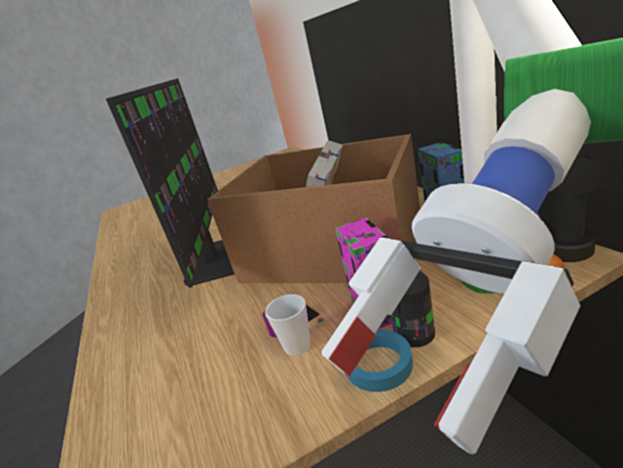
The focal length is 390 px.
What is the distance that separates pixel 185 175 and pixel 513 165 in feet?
2.718

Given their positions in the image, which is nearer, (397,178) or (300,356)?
(300,356)

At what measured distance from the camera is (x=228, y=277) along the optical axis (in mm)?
985

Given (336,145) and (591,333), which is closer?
(336,145)

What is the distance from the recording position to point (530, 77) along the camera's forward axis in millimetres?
269

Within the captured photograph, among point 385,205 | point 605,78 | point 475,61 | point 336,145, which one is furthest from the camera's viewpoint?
point 336,145

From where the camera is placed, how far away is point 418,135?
1.466 m

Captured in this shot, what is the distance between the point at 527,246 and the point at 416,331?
1.435 ft

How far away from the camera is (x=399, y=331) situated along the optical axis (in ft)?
2.080

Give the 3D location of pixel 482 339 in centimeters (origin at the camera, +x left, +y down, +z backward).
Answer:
(-26.7, 16.5, -61.6)

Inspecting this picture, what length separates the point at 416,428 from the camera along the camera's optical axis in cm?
153.2

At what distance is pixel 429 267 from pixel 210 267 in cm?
55.2

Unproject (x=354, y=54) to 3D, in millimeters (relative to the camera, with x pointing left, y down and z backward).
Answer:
(-180, -747, -1640)

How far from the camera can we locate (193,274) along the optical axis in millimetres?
801

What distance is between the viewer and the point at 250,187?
99.7cm

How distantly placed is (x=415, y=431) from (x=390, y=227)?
44.32 inches

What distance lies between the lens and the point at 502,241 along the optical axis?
0.684 feet
